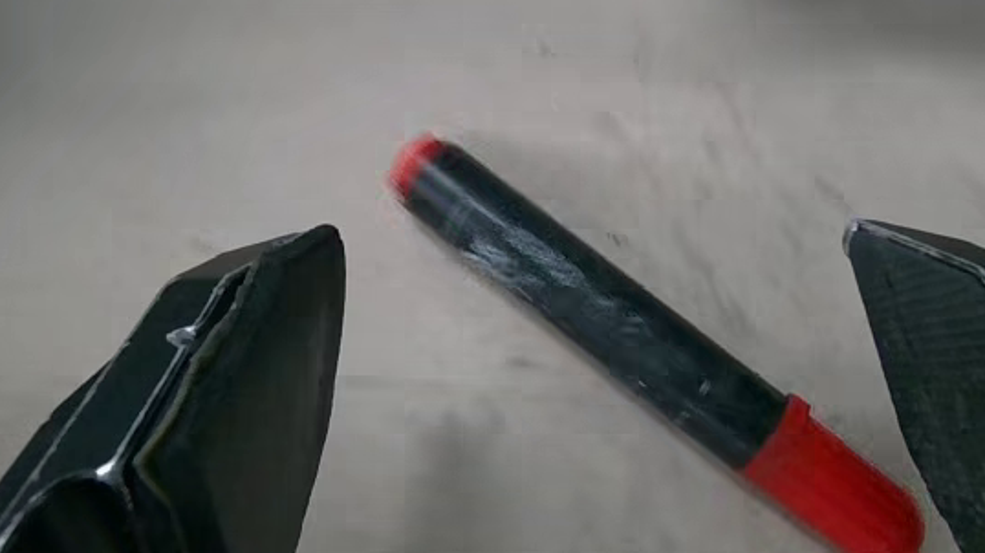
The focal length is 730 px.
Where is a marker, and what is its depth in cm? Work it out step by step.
Position in the image: (650, 352)
Endpoints: (629, 391), (686, 319)
Apparent span = √((686 − 629)² + (391 − 319)²) = 92 px
Actual span ≈ 1.7 cm
Depth = focal length × actual span ÷ apparent span = 730 × 1.7 ÷ 92 = 13.5 cm
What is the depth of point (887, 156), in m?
0.164
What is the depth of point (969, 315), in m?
0.073
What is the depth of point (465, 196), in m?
0.144
